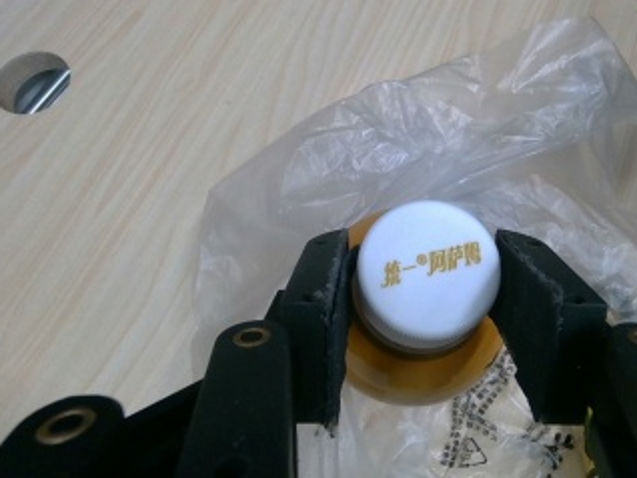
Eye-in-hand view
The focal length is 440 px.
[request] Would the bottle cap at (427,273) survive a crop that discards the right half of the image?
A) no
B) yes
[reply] A
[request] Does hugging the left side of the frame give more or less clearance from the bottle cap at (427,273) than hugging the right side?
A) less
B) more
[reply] B
